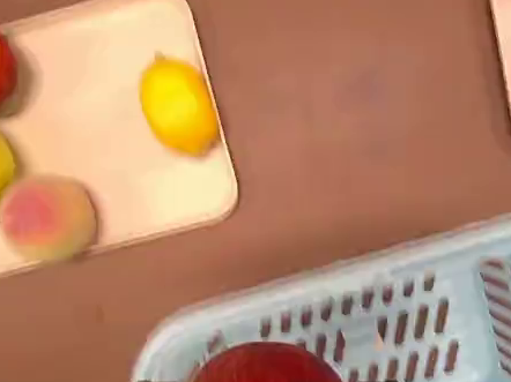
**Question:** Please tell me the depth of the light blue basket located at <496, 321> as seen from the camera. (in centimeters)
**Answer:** 43

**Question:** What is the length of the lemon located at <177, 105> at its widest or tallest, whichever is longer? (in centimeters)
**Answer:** 8

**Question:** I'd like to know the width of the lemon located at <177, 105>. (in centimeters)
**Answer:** 6

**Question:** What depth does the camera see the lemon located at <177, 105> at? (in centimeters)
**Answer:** 37

